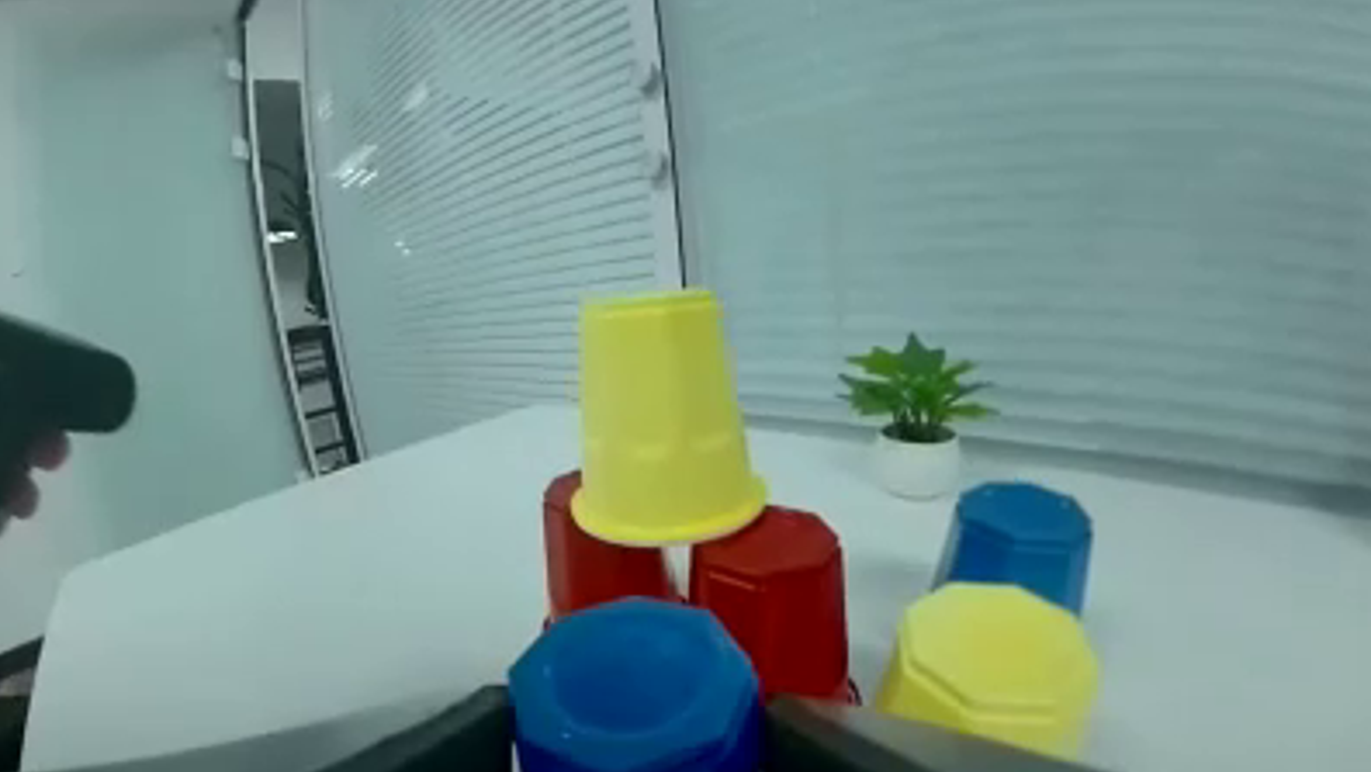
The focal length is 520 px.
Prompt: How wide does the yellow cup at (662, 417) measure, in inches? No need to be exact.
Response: 2 inches

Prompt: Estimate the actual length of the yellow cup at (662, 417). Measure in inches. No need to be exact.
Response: 3 inches

